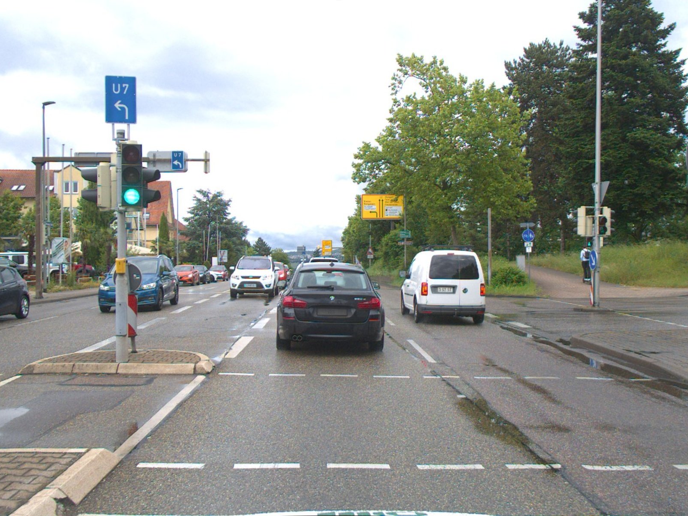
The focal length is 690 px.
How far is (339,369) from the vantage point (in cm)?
988

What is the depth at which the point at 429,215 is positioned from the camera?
53585 millimetres

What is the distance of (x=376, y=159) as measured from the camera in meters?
44.0

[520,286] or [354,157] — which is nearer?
[520,286]

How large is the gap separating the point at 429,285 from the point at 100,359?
919cm

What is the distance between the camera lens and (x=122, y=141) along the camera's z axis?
362 inches

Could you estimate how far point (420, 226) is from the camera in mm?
52506

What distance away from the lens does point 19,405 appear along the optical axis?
288 inches

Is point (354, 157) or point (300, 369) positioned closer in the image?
point (300, 369)

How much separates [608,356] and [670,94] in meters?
40.9

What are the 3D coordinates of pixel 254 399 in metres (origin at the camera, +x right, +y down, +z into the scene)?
(-0.98, 1.47, 7.61)

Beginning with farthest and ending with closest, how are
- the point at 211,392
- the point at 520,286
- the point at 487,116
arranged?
the point at 487,116 → the point at 520,286 → the point at 211,392

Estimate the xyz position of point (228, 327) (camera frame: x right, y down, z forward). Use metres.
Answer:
(-2.64, 1.50, 15.83)

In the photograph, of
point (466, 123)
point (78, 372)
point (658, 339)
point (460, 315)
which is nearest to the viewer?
point (78, 372)

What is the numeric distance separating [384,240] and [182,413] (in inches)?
1875

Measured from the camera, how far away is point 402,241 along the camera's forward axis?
48219 millimetres

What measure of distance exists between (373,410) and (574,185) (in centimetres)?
4657

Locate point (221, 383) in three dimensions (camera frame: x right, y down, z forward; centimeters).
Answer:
(-152, 148, 858)

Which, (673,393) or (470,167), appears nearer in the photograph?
(673,393)

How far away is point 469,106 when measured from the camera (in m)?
40.7

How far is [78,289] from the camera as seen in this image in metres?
37.7

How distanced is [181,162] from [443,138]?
19.2 metres

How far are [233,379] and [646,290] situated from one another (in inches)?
1125
